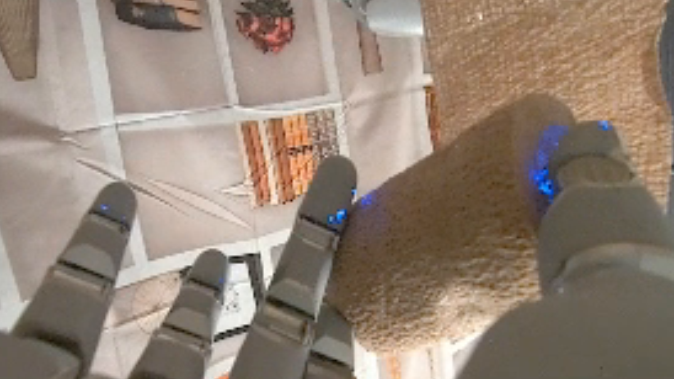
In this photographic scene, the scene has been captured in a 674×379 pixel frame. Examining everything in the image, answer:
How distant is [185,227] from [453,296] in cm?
56.6

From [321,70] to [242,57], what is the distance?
13.8 centimetres

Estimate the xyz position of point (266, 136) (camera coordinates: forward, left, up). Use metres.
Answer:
(0.742, 0.096, 0.061)

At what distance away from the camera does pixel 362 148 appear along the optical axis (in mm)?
877

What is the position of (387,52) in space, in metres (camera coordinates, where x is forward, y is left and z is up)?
(0.925, -0.075, 0.193)

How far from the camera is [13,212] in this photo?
50.4 centimetres

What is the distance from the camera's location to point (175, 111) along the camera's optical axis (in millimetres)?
640

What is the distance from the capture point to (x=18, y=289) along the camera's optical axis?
492 mm

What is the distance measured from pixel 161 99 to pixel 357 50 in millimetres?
351

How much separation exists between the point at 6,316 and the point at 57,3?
0.288m

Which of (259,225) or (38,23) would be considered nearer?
(38,23)

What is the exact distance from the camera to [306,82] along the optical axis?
0.799m

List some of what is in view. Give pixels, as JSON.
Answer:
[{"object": "tan band", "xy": [483, 230]}]

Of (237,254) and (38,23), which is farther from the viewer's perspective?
(237,254)

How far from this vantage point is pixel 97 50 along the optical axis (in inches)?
22.85

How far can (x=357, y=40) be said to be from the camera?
87.8 cm

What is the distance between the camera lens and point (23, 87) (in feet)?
1.769
